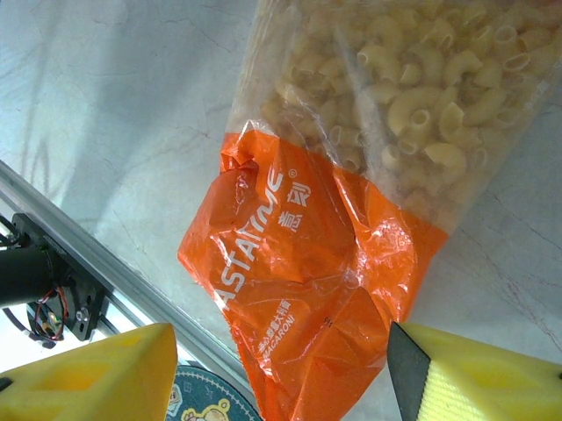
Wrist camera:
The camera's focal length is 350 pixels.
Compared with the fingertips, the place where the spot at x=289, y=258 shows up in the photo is higher.
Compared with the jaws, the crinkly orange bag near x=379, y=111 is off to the right.
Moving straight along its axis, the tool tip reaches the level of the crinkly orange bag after 9.7 centimetres.
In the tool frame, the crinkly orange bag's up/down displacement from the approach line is 4.3 centimetres up.
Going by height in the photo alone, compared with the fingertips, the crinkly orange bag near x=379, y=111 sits higher.
